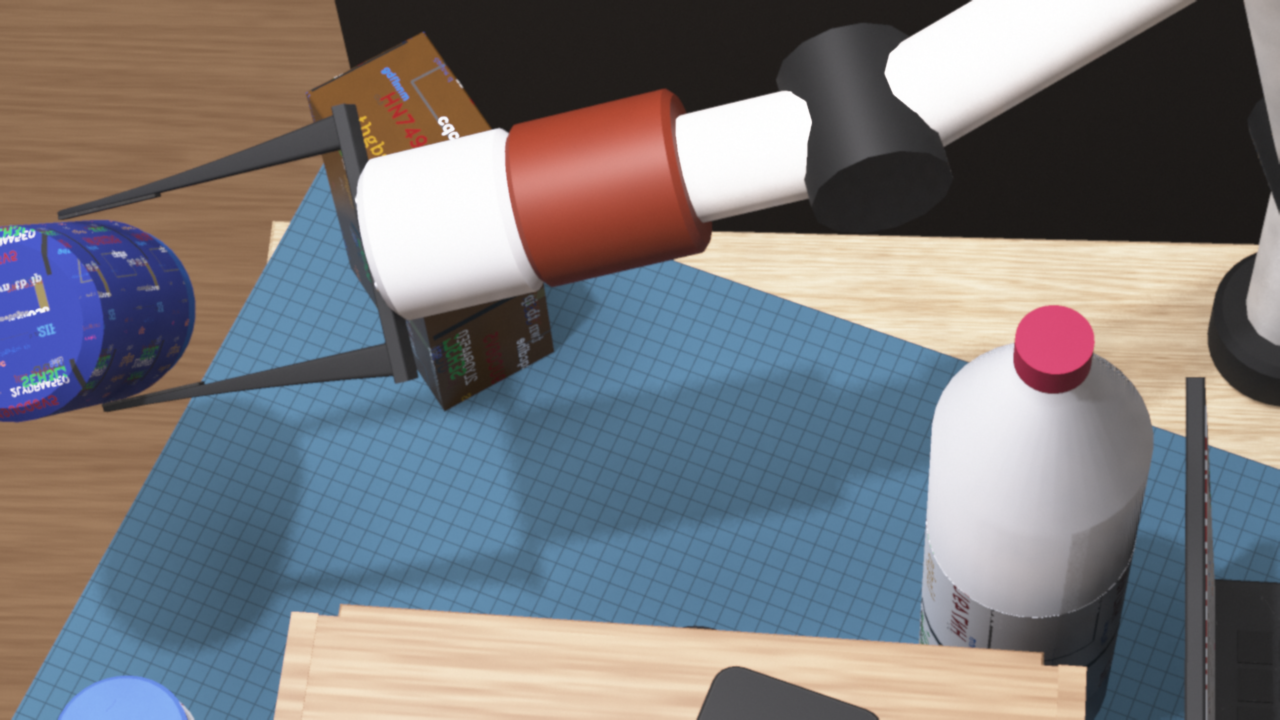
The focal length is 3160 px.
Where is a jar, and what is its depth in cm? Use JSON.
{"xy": [87, 315], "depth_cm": 122.8}
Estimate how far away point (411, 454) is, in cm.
153.6
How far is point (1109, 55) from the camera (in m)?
1.830
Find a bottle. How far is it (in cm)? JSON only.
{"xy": [1036, 500], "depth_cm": 123.2}
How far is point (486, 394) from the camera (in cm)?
155.0
